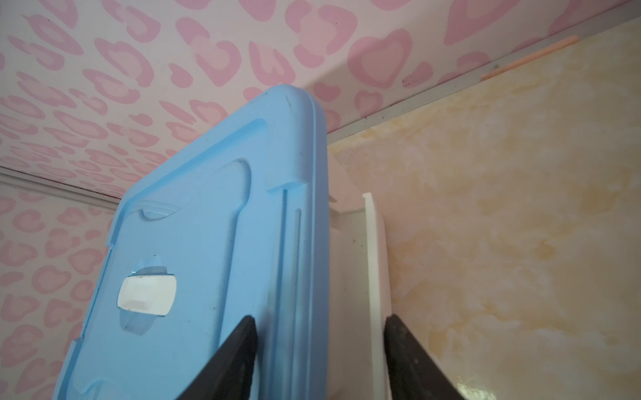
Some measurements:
Point (519,179) appears at a camera distance of 200 millimeters.
Looking through the camera, point (97,99) is about 353 millimeters away.
The straight-line distance between point (526,249) and point (519,179) is 59 millimeters.
The camera's distance to point (515,25) comes out to 225 millimeters.
Of point (56,198) and point (293,279), the one farther from the camera is point (56,198).
